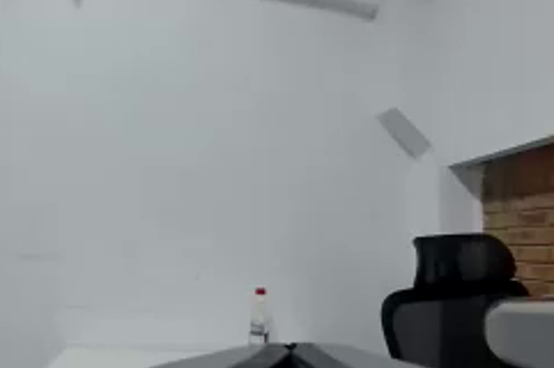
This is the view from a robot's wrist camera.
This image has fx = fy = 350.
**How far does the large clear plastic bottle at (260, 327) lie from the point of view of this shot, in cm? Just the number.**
103.0

